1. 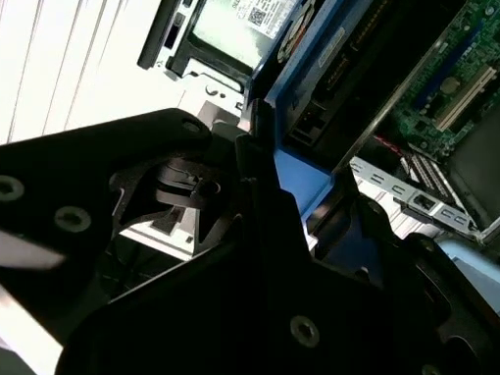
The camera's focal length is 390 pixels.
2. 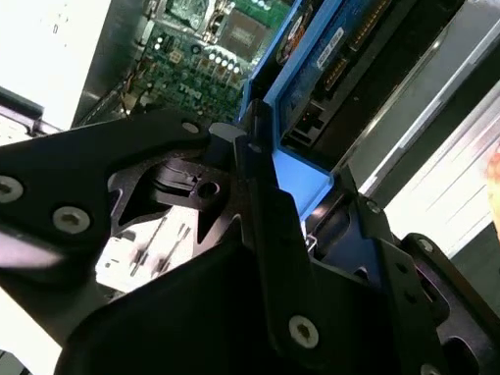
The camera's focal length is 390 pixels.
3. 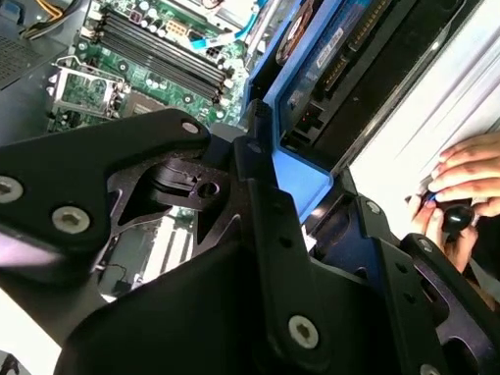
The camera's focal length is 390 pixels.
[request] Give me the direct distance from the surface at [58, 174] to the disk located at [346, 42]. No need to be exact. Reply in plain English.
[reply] Best guess: 9 cm.
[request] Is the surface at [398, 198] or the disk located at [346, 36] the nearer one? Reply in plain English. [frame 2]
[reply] The disk located at [346, 36] is closer to the camera.
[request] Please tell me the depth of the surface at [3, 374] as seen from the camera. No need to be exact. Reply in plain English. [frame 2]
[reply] Around 117 cm.
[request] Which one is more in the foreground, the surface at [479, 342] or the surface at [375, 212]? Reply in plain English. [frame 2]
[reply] The surface at [479, 342] is closer.
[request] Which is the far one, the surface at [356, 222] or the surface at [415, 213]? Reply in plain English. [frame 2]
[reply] Looks like the surface at [415, 213].
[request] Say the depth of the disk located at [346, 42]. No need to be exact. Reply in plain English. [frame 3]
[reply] About 12 cm from the camera.
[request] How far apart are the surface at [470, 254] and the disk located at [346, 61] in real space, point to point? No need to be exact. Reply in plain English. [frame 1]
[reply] That's roughly 52 cm.
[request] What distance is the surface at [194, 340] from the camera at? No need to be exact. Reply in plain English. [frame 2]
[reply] The depth is 6 cm.
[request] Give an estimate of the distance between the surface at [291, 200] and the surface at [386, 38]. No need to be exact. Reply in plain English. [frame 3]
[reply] I'd say 6 cm.
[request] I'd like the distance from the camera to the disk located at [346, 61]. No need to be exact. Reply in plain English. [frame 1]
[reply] It's about 12 cm away.
